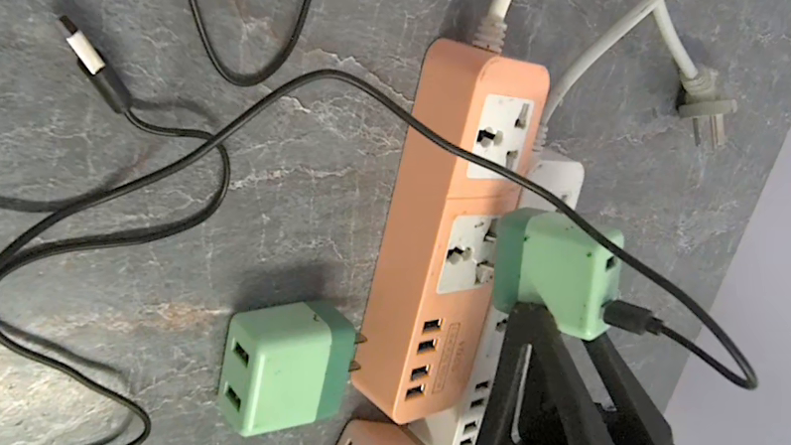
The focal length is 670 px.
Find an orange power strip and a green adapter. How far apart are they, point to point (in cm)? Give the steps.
Orange power strip: at (482, 90), depth ~ 26.5 cm
Green adapter: at (290, 344), depth ~ 25.2 cm
Gap across the image ~ 11.8 cm
Depth gap = 26.5 - 25.2 = 1.3 cm
Distance = sqrt(gap across the image**2 + depth gap**2) = sqrt(11.8**2 + 1.3**2) = 11.9 cm
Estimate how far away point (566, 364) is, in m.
0.255
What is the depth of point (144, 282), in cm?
23.3
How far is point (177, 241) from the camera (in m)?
0.236
